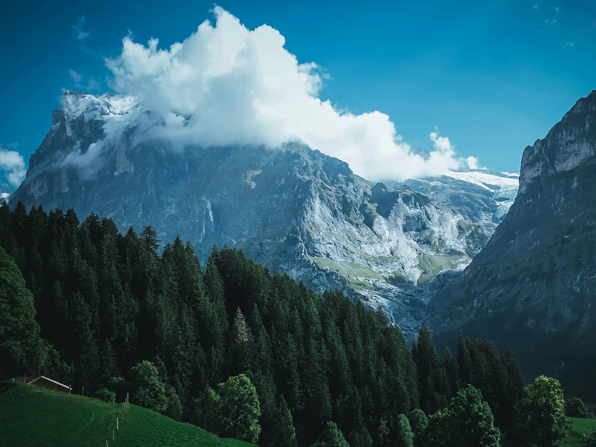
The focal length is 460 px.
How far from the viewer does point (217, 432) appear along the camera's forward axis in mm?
67386

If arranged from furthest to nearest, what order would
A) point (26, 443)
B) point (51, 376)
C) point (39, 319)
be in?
1. point (39, 319)
2. point (51, 376)
3. point (26, 443)

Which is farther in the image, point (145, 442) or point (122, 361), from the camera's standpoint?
point (122, 361)

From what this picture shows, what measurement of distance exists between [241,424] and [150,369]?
53.8 ft

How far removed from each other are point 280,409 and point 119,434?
40.8 m

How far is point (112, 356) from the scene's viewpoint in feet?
254

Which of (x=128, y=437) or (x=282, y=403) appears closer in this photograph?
(x=128, y=437)

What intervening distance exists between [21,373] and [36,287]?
25041mm

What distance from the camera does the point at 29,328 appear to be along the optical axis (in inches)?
2306

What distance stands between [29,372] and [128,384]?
46.3 feet

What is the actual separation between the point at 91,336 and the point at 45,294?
42.9 ft

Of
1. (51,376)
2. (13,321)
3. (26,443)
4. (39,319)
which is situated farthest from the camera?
(39,319)

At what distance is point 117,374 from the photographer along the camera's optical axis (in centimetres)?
7512

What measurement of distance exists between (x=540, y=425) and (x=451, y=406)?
17.7 metres

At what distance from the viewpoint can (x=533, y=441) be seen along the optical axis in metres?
55.1

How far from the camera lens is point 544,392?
187 ft

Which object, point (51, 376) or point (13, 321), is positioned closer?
point (13, 321)

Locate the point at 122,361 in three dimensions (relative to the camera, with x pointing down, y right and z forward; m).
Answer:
(23.41, -29.29, 81.47)

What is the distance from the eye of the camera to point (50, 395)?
52.5 m

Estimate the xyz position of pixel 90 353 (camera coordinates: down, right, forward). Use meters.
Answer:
(20.00, -31.51, 74.61)

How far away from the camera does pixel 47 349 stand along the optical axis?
2630 inches

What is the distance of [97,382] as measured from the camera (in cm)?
7202

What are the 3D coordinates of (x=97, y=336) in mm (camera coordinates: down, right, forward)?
(18936, -32924, 80908)
